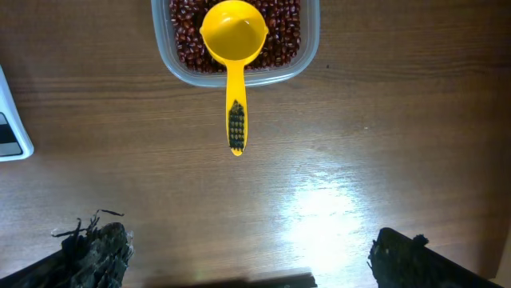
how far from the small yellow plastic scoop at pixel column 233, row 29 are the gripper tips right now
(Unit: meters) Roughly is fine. about 0.24 meters
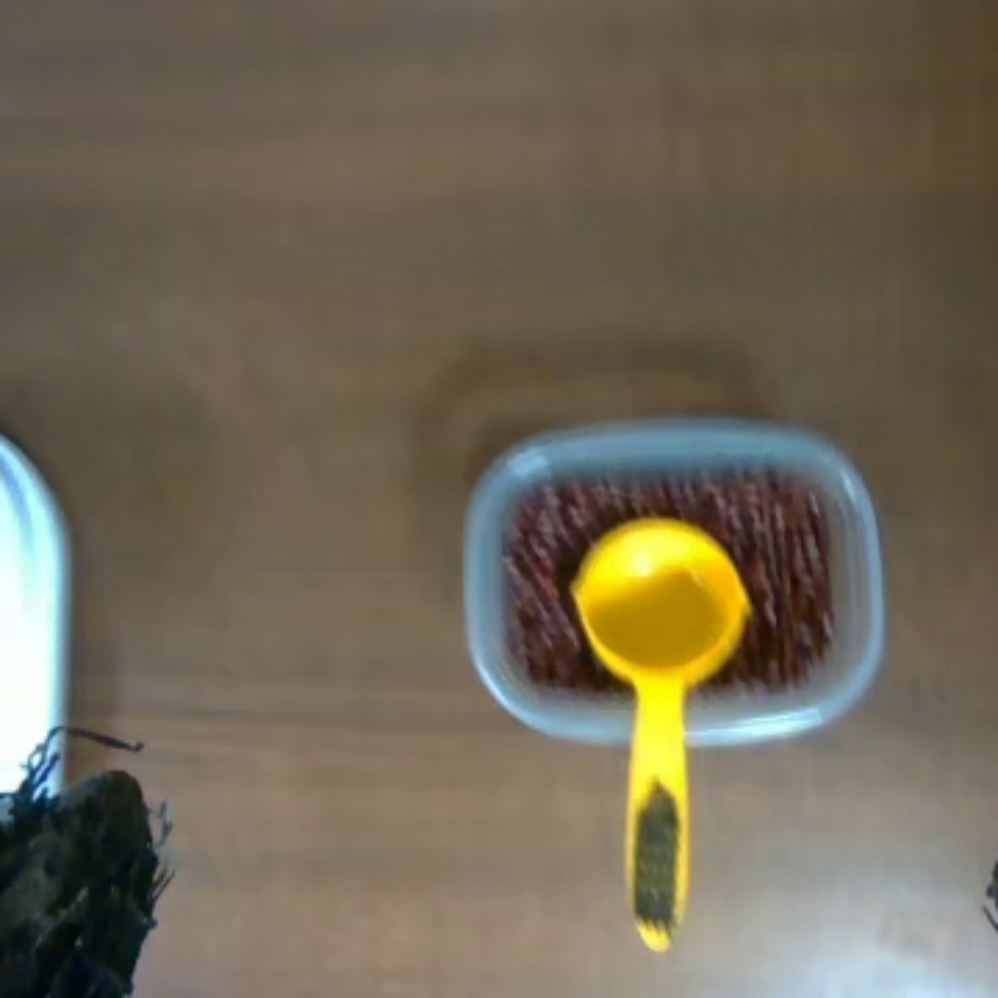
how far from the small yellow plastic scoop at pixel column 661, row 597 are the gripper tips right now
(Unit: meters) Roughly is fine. about 0.28 meters
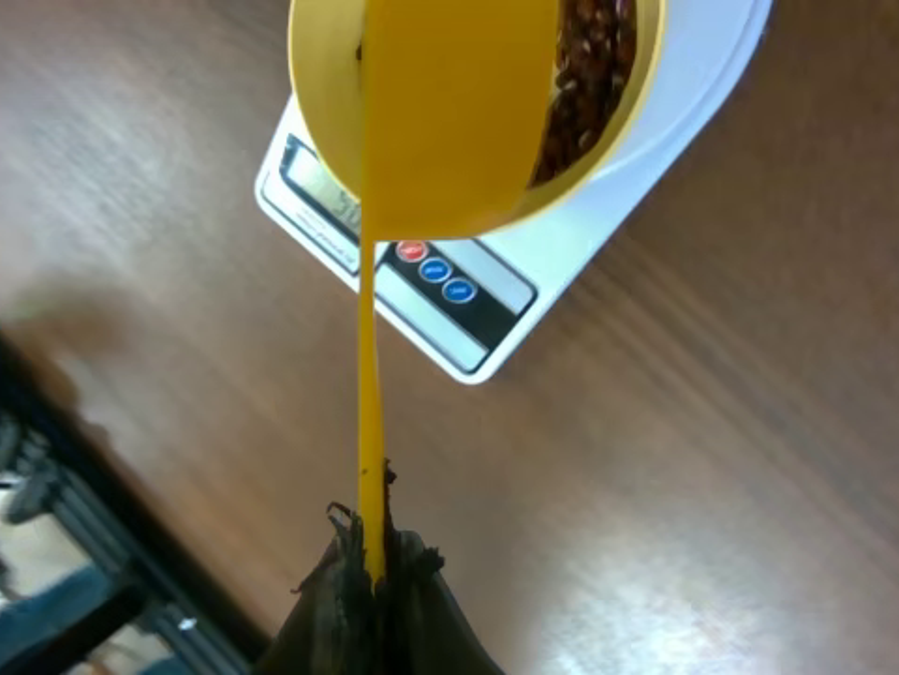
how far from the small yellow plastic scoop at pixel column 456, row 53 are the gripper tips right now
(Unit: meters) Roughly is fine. about 0.10 meters
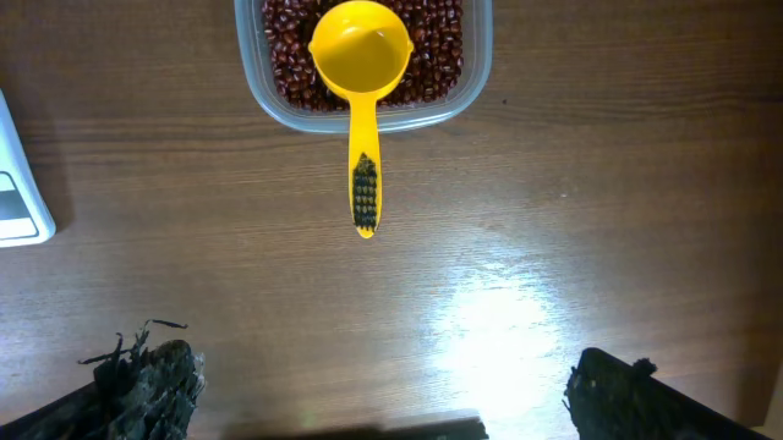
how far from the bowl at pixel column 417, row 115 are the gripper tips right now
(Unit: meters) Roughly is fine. about 0.20 meters
